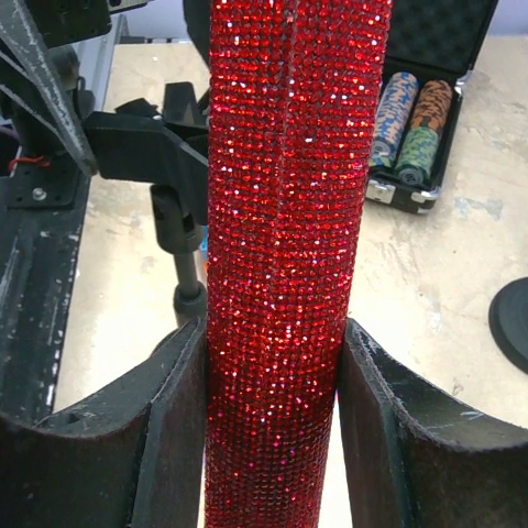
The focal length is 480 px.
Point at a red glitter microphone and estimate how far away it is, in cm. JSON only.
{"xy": [297, 48], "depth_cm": 8.7}
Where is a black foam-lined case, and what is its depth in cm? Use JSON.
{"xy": [439, 26], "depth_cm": 59.2}
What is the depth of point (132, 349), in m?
0.43
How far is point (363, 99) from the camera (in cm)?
9.7
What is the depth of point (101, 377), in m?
0.41
